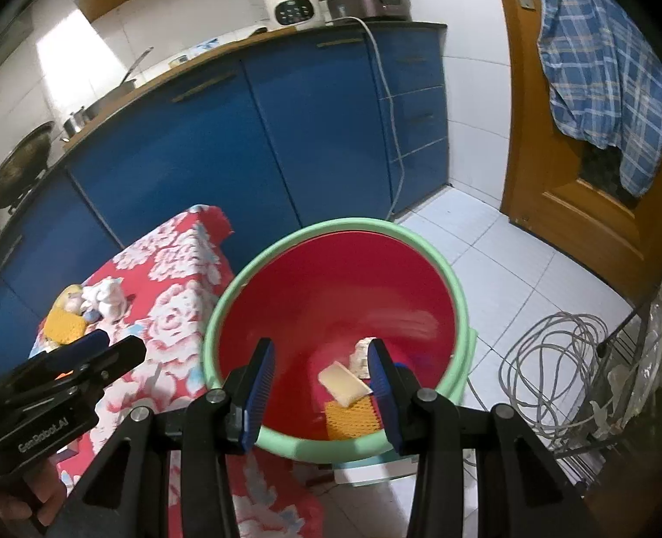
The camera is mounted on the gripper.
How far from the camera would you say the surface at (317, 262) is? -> ~13.2in
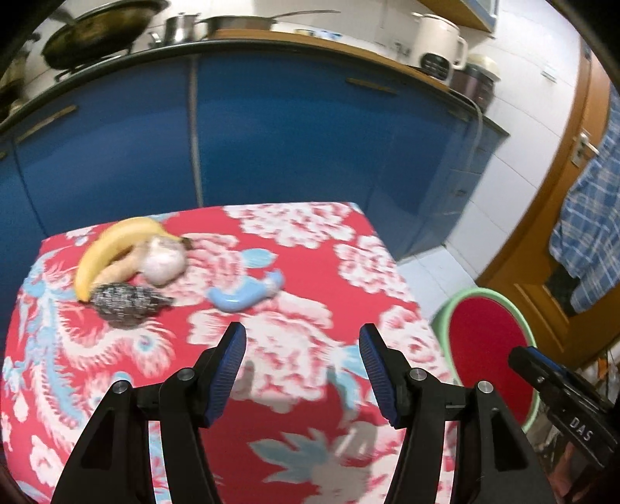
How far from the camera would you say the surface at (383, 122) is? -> ~19.2in
